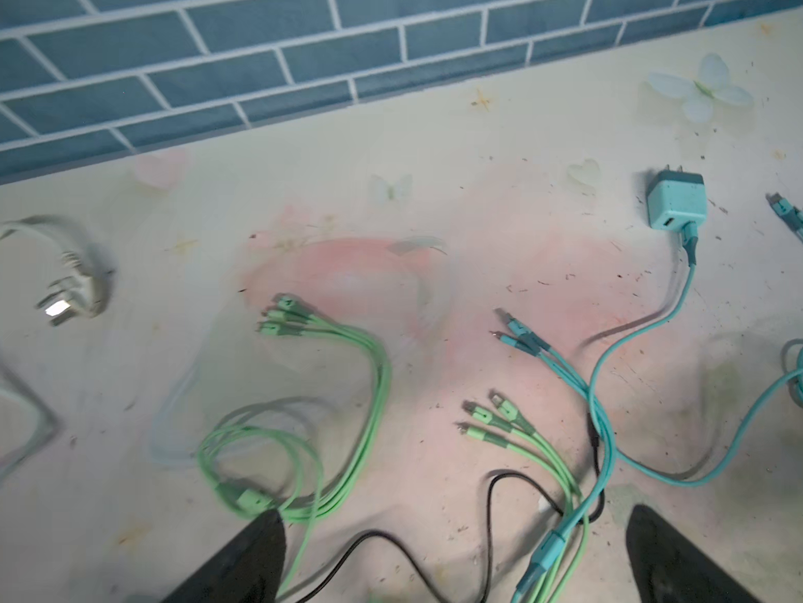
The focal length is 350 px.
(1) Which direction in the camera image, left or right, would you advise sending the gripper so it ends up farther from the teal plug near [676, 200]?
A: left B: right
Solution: A: left
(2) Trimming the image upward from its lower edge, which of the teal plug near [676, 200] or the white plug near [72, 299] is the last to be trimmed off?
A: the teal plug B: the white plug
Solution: A: the teal plug
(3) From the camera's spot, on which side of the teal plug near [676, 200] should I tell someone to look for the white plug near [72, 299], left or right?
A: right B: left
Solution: B: left
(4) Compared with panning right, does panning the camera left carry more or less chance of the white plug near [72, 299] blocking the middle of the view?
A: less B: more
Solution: B: more
